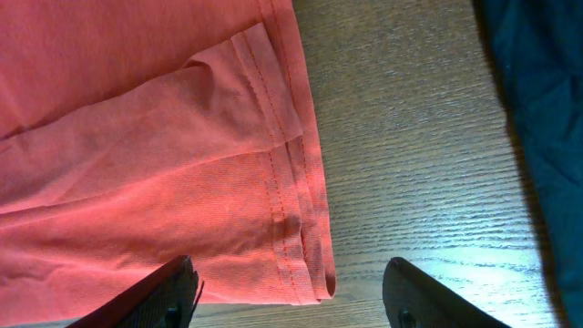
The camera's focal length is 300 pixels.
In this image, is the dark garment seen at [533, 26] less than 12 inches from the tips of the fingers?
Yes
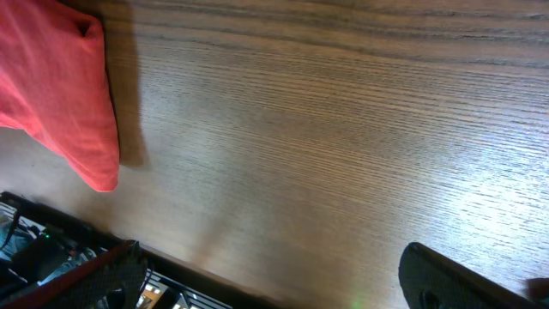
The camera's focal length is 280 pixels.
In this image, is the fabric seen at [56, 106] less than 15 inches from the tips of the fingers?
Yes
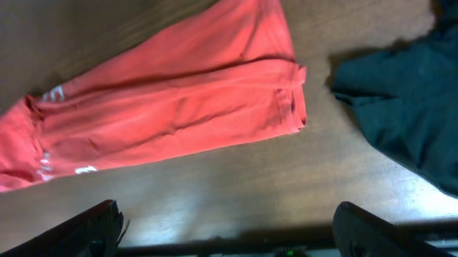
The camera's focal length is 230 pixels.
In this image, is the fabric seen at [197, 93] less than 20 inches from the tips of the fingers?
Yes
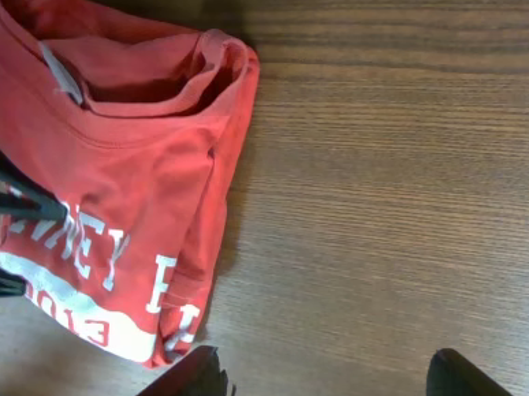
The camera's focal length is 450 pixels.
In this image, is the garment seen at [116, 90] less than 10 inches from the tips of the fingers?
Yes
